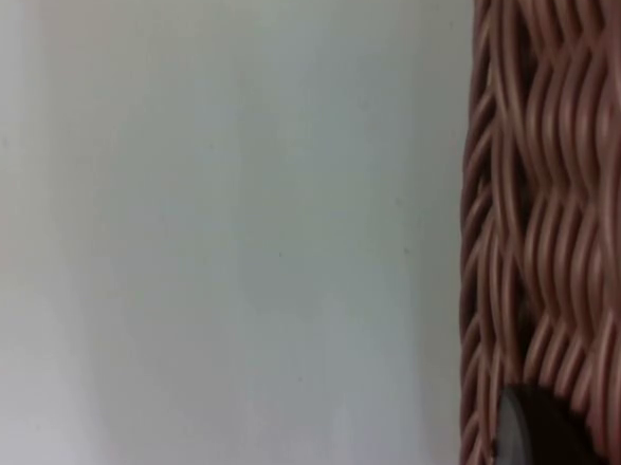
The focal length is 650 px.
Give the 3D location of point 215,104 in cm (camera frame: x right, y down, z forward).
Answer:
(-3.6, -4.9, 25.1)

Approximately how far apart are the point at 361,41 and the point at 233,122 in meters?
0.067

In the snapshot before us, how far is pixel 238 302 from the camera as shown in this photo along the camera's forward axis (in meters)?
0.251

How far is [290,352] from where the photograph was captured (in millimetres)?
259

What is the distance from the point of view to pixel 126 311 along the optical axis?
235mm

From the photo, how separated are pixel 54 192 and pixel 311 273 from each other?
101mm

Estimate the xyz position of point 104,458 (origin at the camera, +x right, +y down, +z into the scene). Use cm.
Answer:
(-7.3, 8.0, 23.1)

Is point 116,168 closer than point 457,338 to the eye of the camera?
Yes

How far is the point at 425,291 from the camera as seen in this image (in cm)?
28.4

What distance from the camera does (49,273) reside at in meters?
0.226

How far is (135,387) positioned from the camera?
0.236m

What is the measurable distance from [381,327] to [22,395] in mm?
139

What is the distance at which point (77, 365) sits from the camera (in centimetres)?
22.9

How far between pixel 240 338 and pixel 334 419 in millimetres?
53

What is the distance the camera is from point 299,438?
259 mm

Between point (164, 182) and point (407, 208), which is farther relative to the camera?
point (407, 208)
